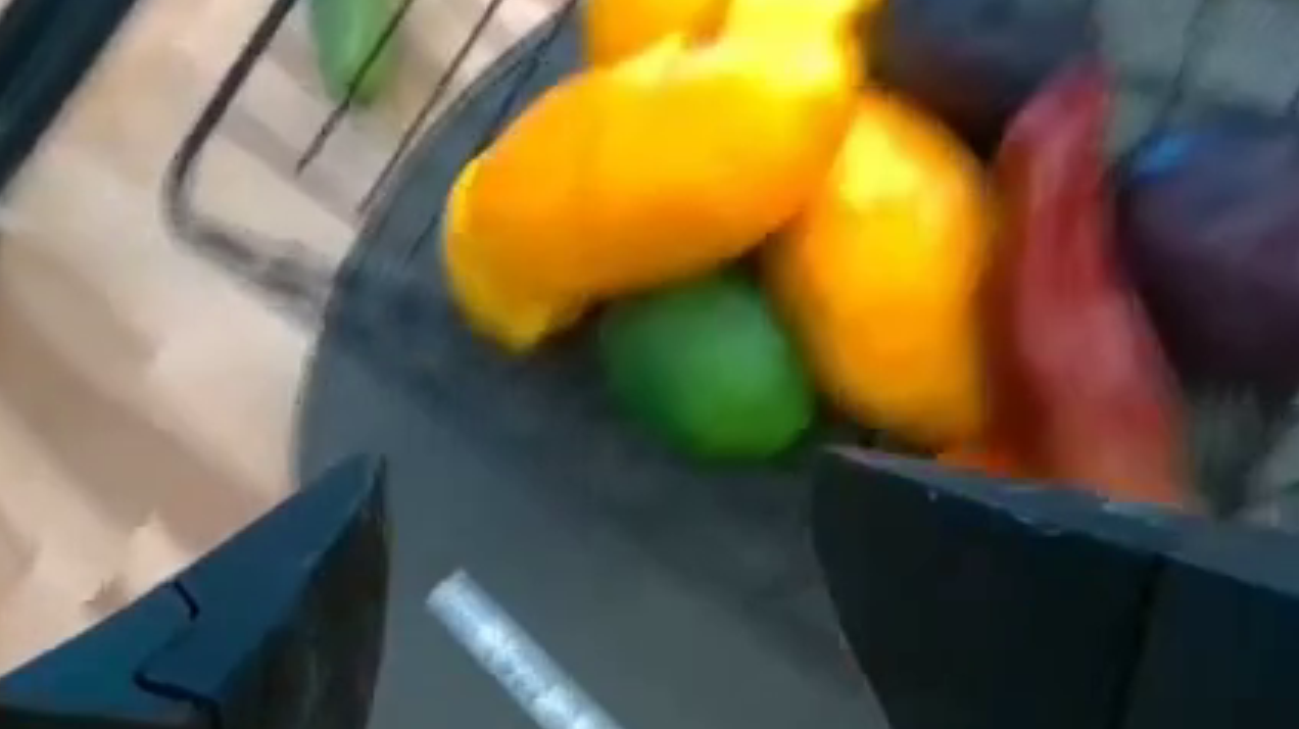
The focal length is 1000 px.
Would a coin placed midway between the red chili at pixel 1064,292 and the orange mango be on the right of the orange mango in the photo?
yes

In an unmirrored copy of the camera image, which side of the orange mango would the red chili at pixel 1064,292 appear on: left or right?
right

